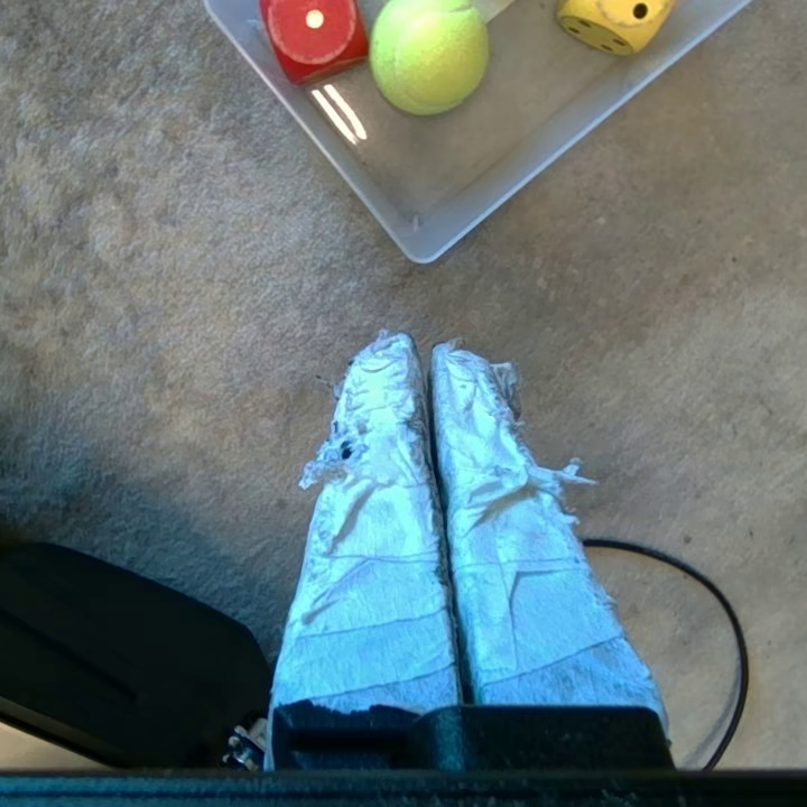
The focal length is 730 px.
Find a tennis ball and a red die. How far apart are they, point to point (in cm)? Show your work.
Tennis ball: at (410, 54), depth ≈ 37.5 cm
Red die: at (331, 52), depth ≈ 38.1 cm
Offset in the image plane ≈ 4.2 cm
Depth offset = 38.1 − 37.5 = 0.6 cm
Total distance = √(offset in the image plane² + depth offset²) = √(4.2² + 0.6²) = 4.2 cm
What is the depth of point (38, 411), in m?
0.503
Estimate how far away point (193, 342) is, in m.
0.487
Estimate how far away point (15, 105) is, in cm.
44.0
